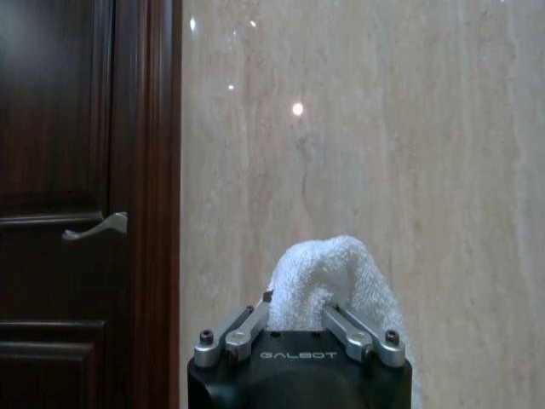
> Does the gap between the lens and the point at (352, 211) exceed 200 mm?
Yep
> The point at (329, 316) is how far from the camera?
151 mm or so.
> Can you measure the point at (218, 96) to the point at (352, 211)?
Approximately 190 mm.
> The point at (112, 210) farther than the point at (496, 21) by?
It's 185 mm farther away.
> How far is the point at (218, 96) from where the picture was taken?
343 mm, roughly.
